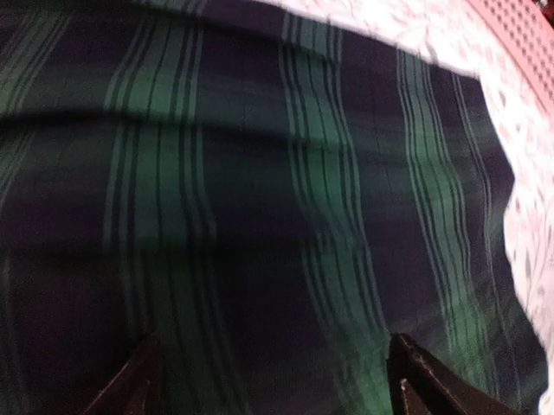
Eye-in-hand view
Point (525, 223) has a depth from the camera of 8.6 inches.
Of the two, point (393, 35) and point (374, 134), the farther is point (393, 35).
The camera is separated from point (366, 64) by 7.6 inches.
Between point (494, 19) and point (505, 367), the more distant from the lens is point (494, 19).
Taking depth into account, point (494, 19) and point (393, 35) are 10.1 inches apart.
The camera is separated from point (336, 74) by 7.1 inches.
